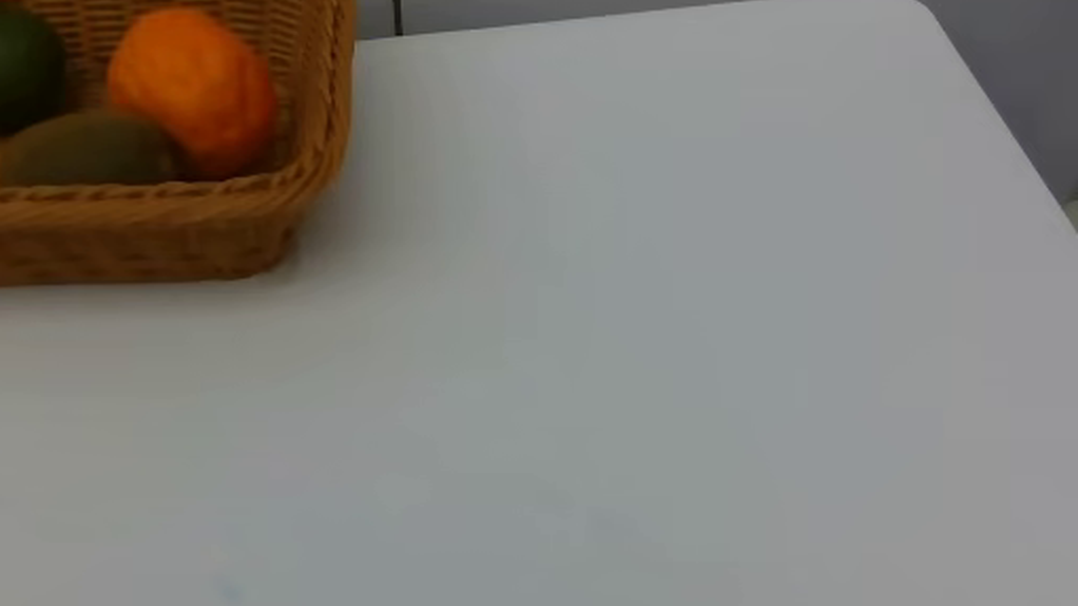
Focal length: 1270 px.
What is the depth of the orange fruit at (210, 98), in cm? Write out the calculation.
Real span ≈ 7.8 cm
Endpoints: (129, 31), (269, 147)
Span in the image = √((269 - 129)² + (147 - 31)²) = 182 px
Depth = focal length × real span / span in the image = 1270 × 7.8 / 182 = 54.4 cm
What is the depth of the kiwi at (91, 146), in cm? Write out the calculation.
Real span ≈ 7.1 cm
Endpoints: (2, 149), (173, 144)
Span in the image = √((173 - 2)² + (149 - 144)²) = 171 px
Depth = focal length × real span / span in the image = 1270 × 7.1 / 171 = 52.7 cm
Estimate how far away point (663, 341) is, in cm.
52.4
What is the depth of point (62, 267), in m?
0.552
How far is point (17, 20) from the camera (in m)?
0.610
